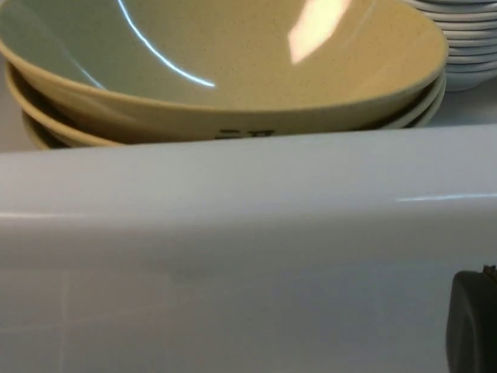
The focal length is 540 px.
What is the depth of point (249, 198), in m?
0.128
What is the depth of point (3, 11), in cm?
24.6
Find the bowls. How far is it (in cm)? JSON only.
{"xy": [218, 47], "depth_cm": 36.7}
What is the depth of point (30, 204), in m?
0.129
